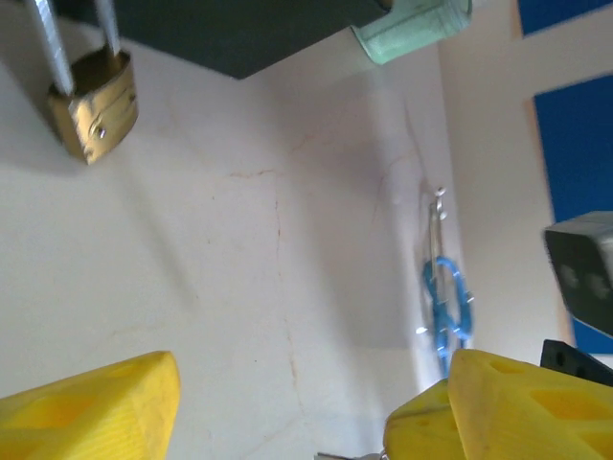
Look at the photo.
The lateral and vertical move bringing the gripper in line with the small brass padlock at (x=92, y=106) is 6.5 cm to the left and 5.7 cm up.
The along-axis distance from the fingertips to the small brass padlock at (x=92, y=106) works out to 4.5 cm.
